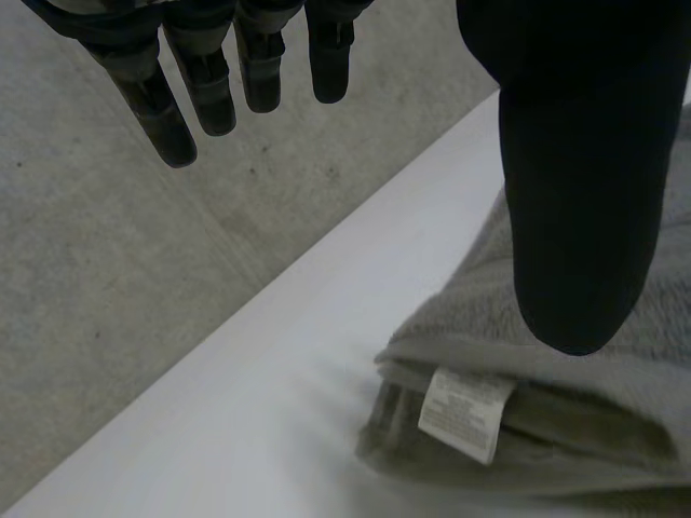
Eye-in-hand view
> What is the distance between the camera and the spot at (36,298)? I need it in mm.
522 mm
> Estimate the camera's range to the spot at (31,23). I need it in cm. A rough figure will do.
50 cm
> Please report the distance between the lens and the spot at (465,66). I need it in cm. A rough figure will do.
84 cm
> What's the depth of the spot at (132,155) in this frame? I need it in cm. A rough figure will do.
56 cm
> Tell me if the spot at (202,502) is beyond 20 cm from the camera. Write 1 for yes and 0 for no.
1
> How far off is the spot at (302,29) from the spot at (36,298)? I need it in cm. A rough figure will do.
54 cm
